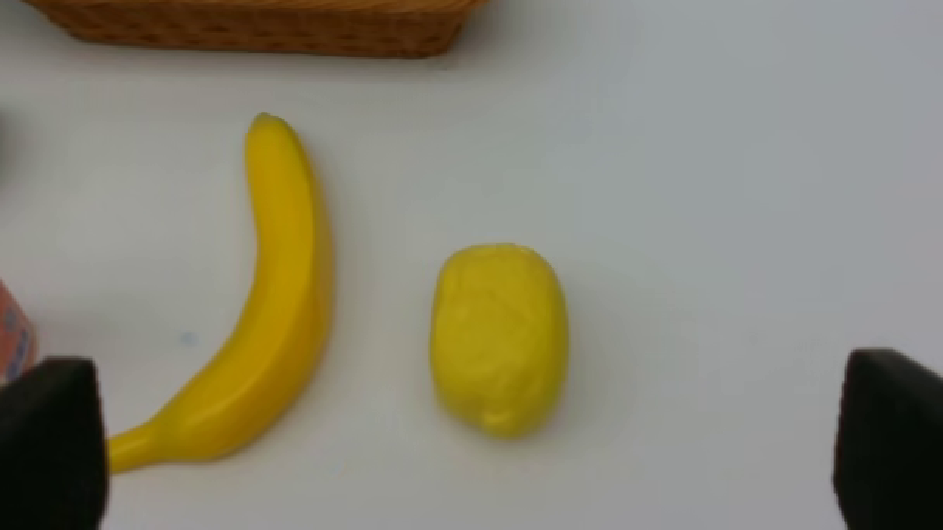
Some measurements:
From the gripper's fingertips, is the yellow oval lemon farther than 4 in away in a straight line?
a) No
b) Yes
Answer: b)
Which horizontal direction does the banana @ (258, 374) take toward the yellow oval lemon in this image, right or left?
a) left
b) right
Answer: b)
